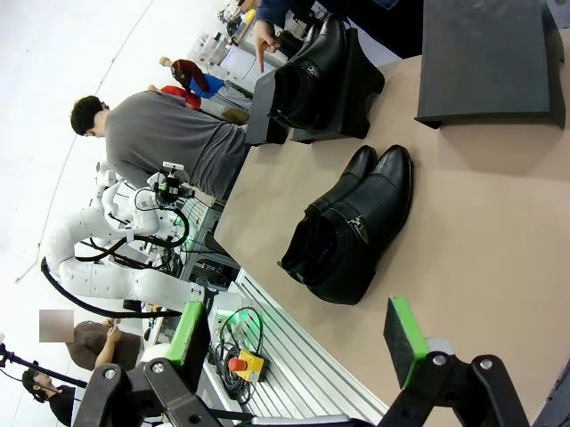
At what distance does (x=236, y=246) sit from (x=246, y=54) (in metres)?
2.541

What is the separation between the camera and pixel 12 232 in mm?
2661

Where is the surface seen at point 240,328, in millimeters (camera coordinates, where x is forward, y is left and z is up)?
(1066, 158, -377)

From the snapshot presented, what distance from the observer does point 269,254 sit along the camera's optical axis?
0.805 metres

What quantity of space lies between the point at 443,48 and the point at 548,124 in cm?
18.9

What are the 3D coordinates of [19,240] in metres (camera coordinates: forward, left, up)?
(2.708, 2.968, -0.232)

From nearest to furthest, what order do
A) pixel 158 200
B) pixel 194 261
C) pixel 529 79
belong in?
pixel 529 79
pixel 158 200
pixel 194 261

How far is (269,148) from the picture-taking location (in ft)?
3.628

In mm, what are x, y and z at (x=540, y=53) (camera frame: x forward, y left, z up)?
(253, -297, 194)

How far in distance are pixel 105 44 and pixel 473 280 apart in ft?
12.607

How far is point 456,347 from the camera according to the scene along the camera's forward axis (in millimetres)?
323

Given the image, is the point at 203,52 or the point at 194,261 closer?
the point at 194,261

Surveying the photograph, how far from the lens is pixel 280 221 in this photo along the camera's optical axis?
821mm

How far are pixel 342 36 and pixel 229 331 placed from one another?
95.6cm

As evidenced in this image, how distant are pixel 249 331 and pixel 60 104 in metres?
3.267

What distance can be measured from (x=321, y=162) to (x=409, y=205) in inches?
12.87

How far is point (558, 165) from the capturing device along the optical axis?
277 mm

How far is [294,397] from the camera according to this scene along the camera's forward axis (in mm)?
718

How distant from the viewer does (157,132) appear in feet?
4.518

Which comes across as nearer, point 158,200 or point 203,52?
point 158,200

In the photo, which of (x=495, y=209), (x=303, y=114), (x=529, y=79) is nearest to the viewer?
(x=529, y=79)

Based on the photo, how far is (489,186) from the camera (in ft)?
1.185

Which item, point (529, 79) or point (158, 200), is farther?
point (158, 200)
